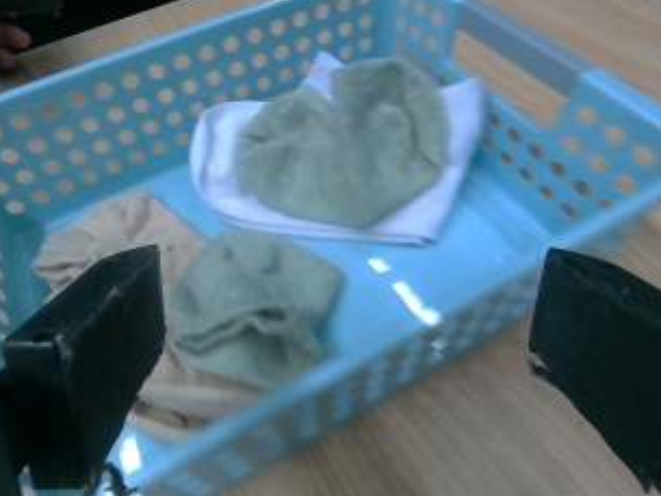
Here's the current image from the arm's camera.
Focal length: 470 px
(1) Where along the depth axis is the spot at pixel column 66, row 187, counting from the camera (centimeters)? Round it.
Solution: 27 cm.
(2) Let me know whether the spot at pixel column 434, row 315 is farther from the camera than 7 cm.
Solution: Yes.
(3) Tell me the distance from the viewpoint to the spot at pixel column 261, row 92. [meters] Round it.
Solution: 0.30 m.
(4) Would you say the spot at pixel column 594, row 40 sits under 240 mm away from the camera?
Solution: No.
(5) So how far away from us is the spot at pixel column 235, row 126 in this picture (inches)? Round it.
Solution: 11 in.
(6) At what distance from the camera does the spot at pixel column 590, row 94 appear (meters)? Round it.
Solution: 0.21 m.
